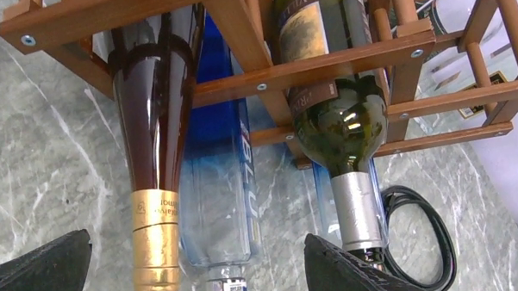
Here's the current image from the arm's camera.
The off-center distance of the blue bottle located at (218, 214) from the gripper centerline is 1cm right.
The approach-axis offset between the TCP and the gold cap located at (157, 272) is 2cm.
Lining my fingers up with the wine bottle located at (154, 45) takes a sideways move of 3cm left.
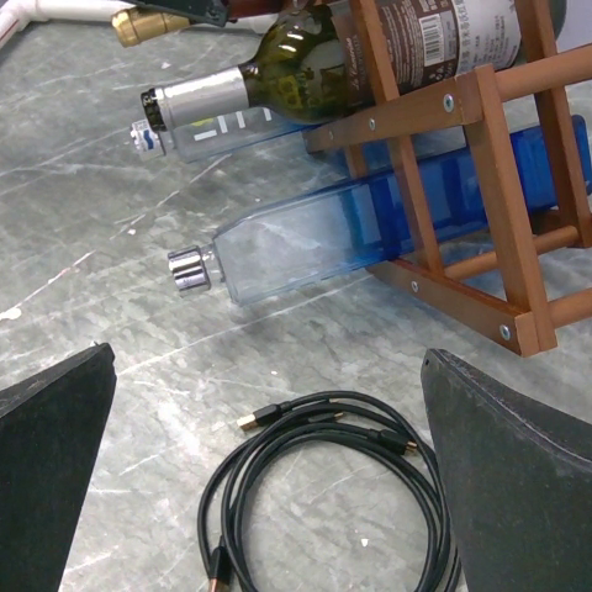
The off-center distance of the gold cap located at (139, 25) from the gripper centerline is 12cm left.
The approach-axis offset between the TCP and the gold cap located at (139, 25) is 38cm.
